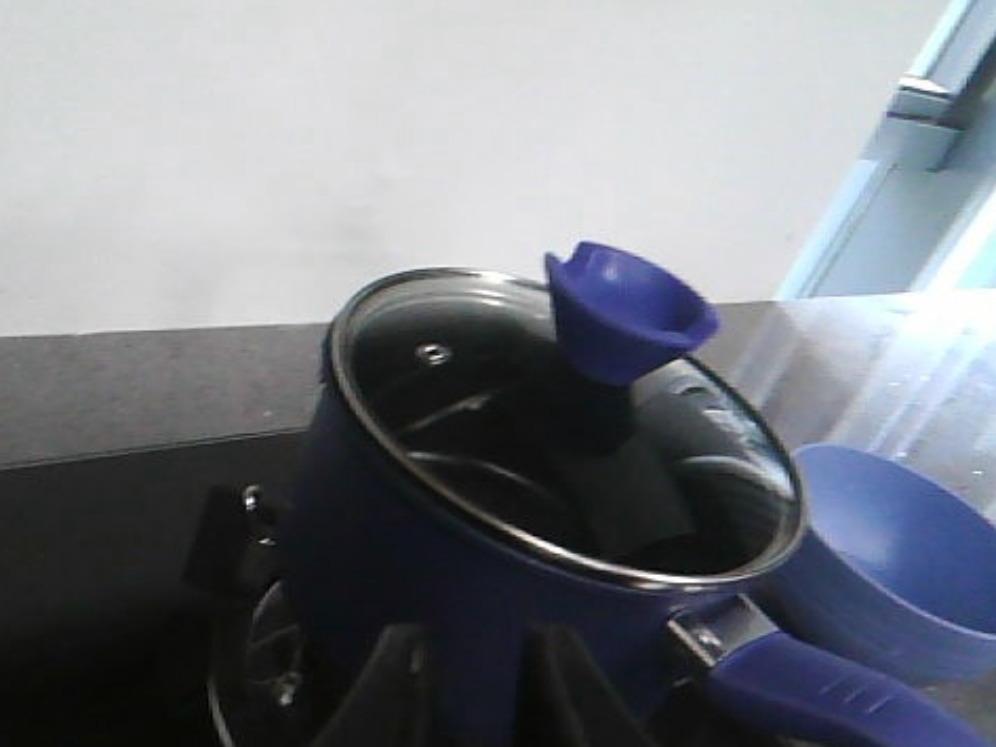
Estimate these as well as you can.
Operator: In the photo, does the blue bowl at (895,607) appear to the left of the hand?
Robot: No
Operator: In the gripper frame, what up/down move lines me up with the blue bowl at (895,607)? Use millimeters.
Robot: Down 181 millimeters
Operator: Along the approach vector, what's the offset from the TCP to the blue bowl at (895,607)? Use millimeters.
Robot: 315 millimeters
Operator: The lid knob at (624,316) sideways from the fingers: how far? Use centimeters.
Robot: Right 4.8 centimeters
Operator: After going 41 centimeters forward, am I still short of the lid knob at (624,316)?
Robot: No
